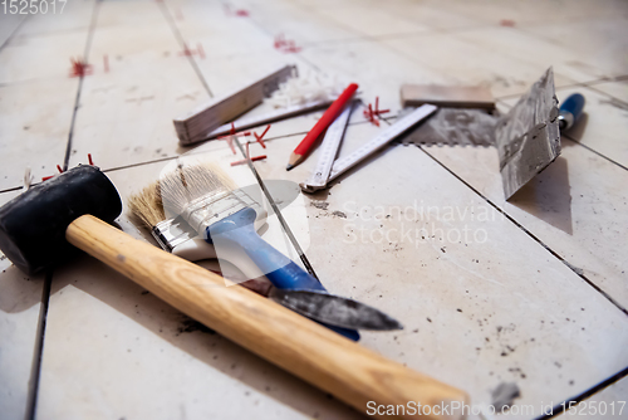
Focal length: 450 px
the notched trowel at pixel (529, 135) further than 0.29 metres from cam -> yes
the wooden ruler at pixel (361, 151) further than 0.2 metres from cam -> yes
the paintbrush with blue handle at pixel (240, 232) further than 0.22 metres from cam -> yes
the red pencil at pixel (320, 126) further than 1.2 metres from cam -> no
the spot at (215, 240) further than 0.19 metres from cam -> yes
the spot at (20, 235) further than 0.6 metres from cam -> no
